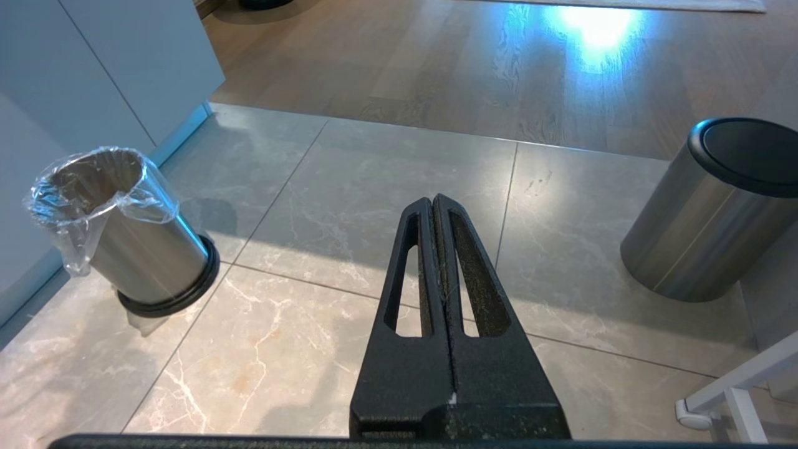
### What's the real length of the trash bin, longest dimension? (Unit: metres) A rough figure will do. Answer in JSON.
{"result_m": 0.37}

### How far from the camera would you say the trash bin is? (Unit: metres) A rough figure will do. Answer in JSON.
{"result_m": 0.70}

